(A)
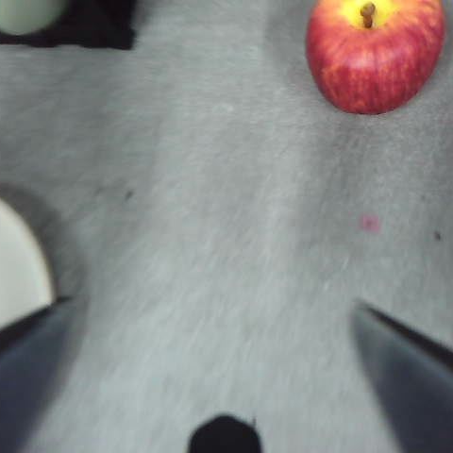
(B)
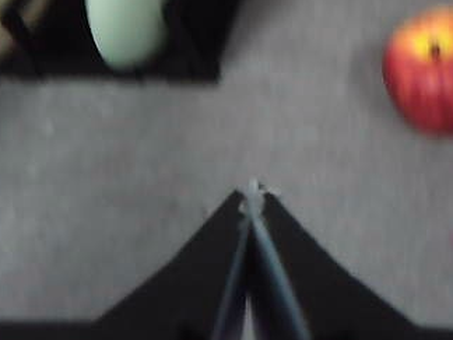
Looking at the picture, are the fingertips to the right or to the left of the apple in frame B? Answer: Left.
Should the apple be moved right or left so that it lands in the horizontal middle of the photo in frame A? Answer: Left.
